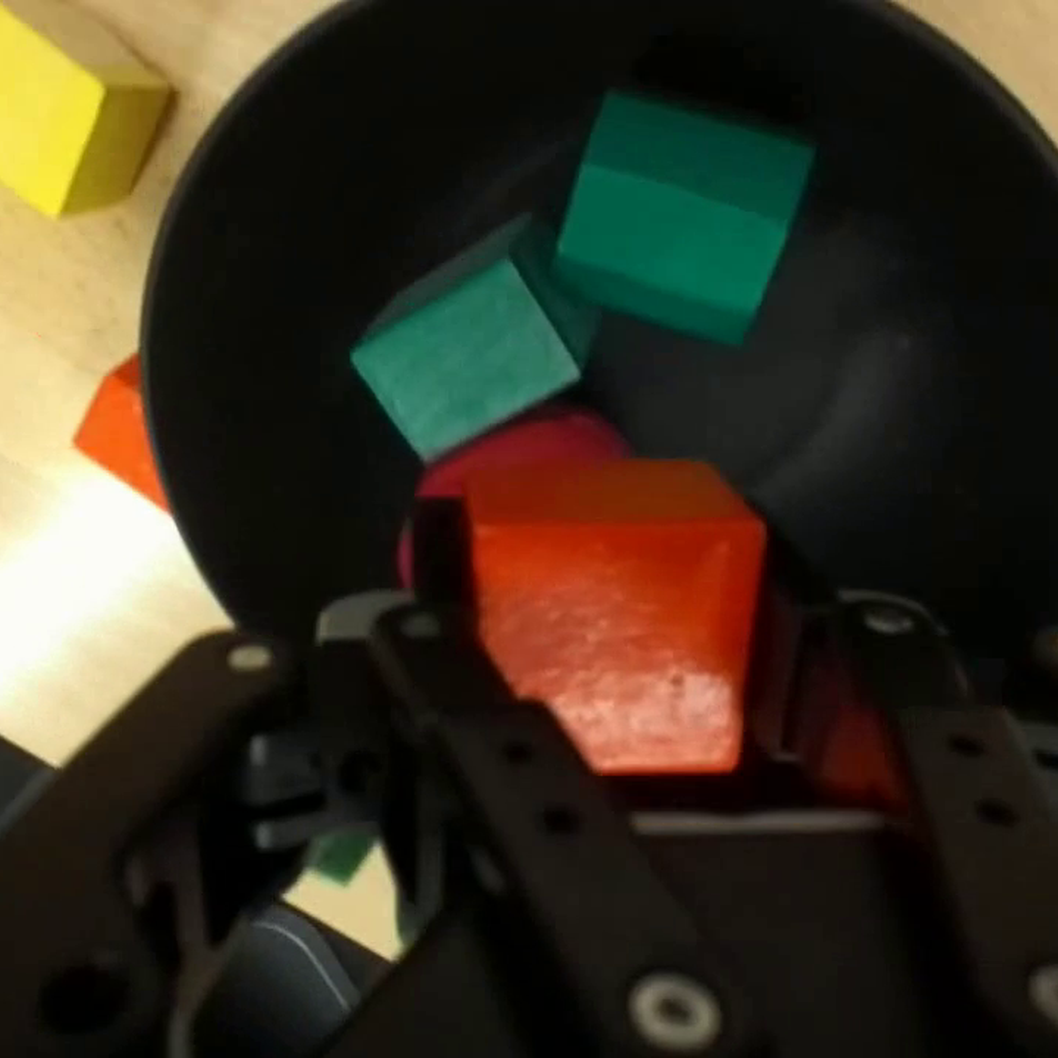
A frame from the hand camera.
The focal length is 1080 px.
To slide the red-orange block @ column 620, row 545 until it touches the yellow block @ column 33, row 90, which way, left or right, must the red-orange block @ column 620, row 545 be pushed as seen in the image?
left
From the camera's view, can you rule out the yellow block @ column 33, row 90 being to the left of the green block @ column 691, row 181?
no
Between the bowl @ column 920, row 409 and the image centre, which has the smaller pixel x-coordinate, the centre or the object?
the centre
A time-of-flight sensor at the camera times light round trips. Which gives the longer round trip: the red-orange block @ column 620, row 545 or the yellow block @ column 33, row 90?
the yellow block
